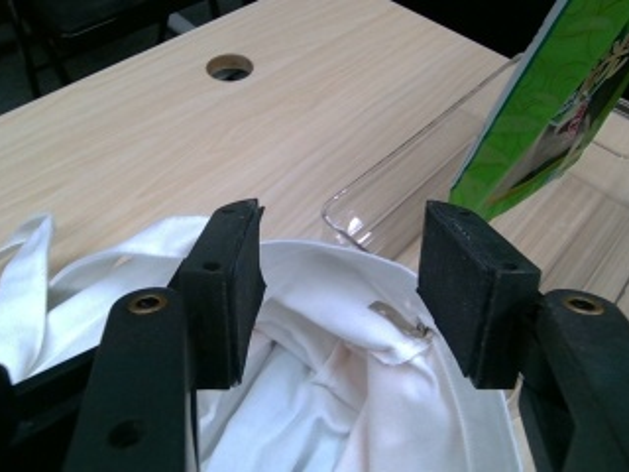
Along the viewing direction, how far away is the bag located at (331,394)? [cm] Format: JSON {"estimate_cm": 24.8}
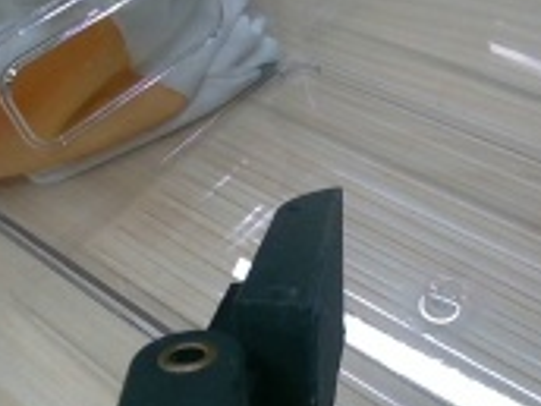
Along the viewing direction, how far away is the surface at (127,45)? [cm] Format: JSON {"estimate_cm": 25.5}
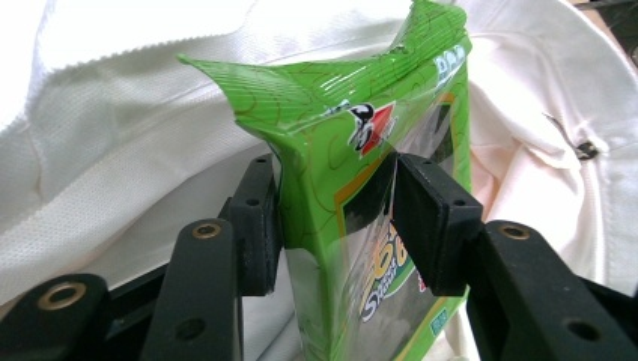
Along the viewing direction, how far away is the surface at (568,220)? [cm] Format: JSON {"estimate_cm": 16.8}
